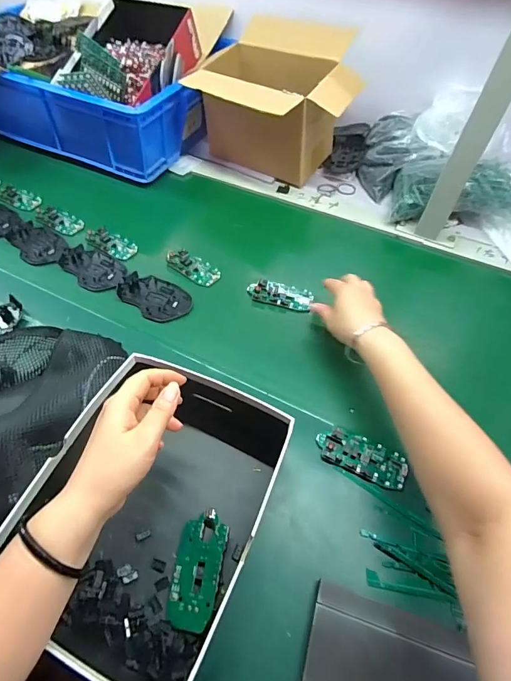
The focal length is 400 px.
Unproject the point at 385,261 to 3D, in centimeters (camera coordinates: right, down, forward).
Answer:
(23.4, -14.4, 75.2)

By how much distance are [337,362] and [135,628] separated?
0.397m

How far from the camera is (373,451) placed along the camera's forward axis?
1.543ft

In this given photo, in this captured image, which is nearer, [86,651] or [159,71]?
[86,651]

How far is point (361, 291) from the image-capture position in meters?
0.526

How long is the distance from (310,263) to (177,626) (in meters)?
0.613

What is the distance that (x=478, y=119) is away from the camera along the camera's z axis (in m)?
0.560

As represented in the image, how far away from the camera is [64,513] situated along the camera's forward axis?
0.277m

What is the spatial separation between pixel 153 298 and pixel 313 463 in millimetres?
329

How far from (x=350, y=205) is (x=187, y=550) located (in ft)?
2.103

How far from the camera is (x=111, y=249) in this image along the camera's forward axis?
2.143 feet

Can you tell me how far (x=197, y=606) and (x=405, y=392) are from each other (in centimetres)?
27.6

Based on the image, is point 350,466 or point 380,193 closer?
point 350,466

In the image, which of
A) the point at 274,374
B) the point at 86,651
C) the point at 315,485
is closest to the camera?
the point at 86,651

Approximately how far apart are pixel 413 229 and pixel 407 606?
57.4 centimetres

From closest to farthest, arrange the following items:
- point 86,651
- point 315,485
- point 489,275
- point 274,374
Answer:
1. point 86,651
2. point 315,485
3. point 274,374
4. point 489,275

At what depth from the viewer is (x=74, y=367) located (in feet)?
1.499

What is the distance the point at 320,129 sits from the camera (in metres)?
0.721

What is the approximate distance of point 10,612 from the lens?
24.8cm

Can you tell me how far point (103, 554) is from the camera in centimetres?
38.5

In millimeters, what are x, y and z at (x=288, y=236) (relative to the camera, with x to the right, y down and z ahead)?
(61, -201, 778)

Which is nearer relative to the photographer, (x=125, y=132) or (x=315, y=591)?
(x=315, y=591)

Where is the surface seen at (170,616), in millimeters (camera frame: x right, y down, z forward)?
(-78, 251, 362)
